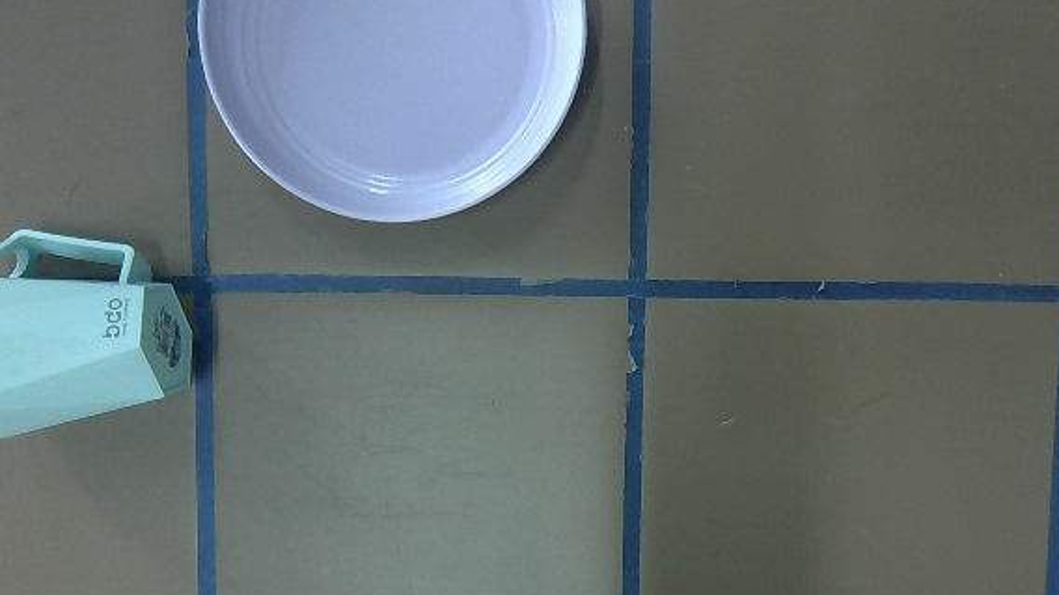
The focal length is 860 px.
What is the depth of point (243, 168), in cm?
47.6
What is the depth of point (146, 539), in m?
0.494
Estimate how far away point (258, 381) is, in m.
0.486
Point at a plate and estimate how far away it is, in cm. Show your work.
Pixel: (394, 64)
Opposite edges: (206, 78), (578, 78)
Size in the image = 578 - 206 = 372 px
True size ≈ 19.3 cm
Depth = focal length × true size / size in the image = 860 × 19.3 / 372 = 44.6 cm
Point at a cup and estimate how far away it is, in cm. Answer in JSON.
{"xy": [84, 359], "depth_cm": 41.9}
